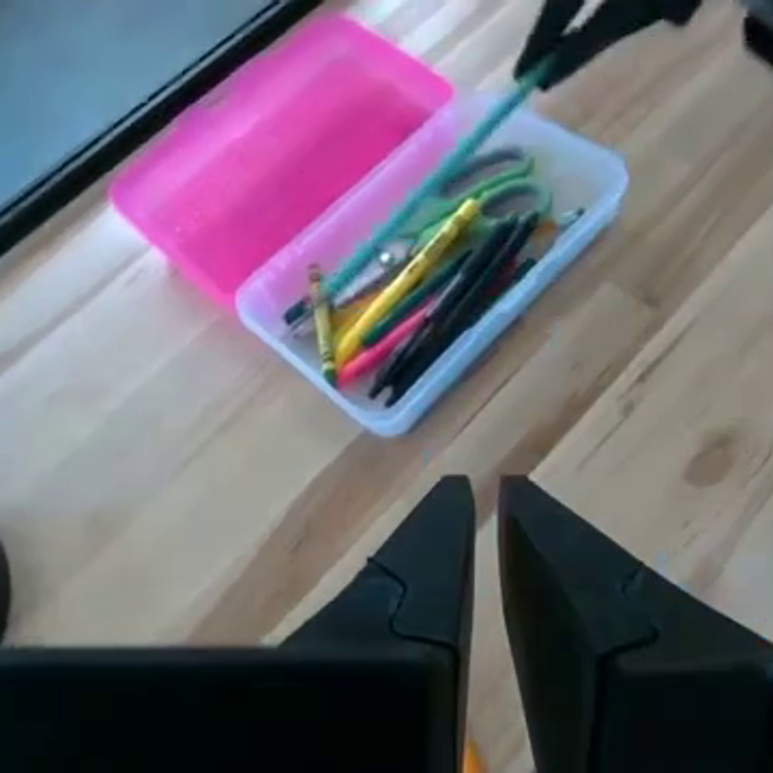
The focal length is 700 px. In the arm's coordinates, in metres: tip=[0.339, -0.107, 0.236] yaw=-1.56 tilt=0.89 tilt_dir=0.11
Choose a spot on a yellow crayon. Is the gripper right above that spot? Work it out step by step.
Yellow crayon: at (434, 250)
Where the gripper would land: (517, 701)
Offset right in the picture ≈ -0.034 m
Offset up in the picture ≈ 0.253 m
Picture right, in the arm's axes = (cos(yaw), sin(yaw)) = (cos(-1.56), sin(-1.56)) = (0.011, -1.000)
Picture up, in the arm's axes = (-sin(yaw), cos(yaw)) = (1.000, 0.011)
Move = offset right * picture right + offset up * picture up = -0.034 * (0.011, -1.000) + 0.253 * (1.000, 0.011) = (0.253, 0.037) m
Target = tip + move = (0.339, -0.107) + (0.253, 0.037) = (0.592, -0.070) m
Length of the move = sqrt(0.253^2 + 0.037^2) = 0.256 m
Lined up (within 0.02 m)? 0.256 >= 0.02, so no
